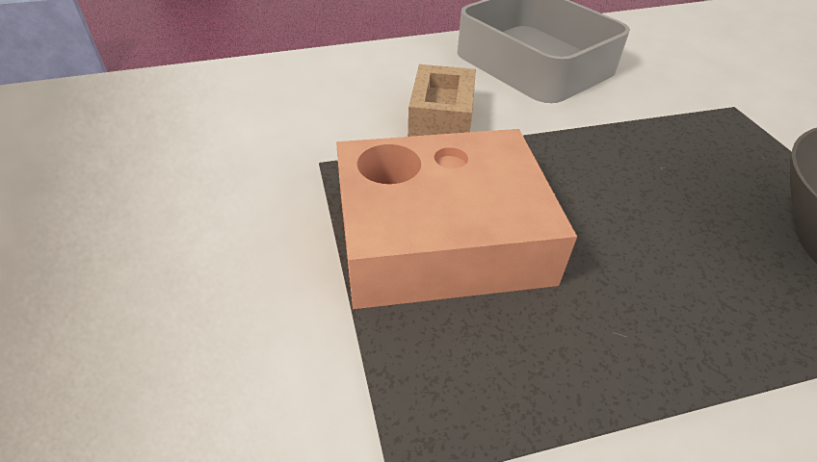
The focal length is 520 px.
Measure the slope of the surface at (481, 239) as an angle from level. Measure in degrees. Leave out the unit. 0
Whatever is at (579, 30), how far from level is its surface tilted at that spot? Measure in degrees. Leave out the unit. 90
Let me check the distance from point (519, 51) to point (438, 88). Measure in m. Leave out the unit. 0.09
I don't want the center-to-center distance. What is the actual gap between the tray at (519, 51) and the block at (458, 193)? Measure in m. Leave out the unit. 0.13
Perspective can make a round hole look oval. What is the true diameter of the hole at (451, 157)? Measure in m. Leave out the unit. 0.02
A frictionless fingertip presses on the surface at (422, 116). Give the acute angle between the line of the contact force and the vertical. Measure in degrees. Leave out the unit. 90
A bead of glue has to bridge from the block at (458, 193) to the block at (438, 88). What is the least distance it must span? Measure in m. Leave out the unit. 0.05
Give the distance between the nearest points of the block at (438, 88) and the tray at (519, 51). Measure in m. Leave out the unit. 0.05
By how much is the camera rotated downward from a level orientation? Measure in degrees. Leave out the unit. 45
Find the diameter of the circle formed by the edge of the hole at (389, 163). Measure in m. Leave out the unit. 0.04
